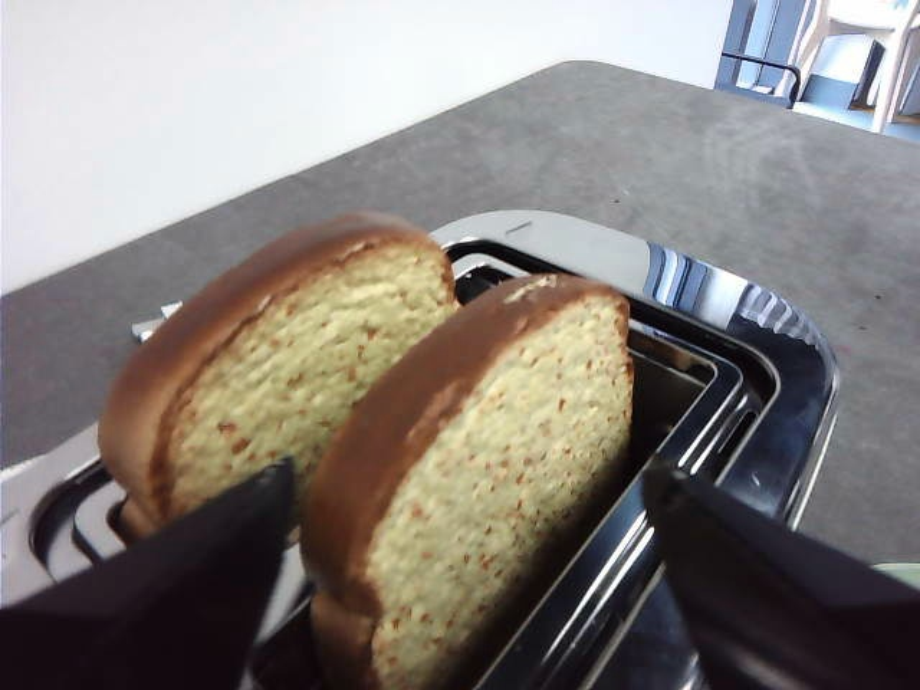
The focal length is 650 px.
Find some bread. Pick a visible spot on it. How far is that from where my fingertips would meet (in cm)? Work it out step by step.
Where the fingertips would meet: at (469, 477), depth ≈ 13.3 cm
Bread: at (467, 463), depth ≈ 13.5 cm
Forward = object depth - fingertip depth = 13.5 - 13.3 = 0.2 cm
Right of the fingertips ≈ 0.0 cm
Down from the fingertips ≈ -0.3 cm
Straight-line distance = √(forward² + right² + down²) = √(0.2² + 0.0² + (-0.3)²) = 0.4 cm
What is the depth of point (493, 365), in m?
0.134
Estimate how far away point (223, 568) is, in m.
0.099
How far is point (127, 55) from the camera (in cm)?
54.2
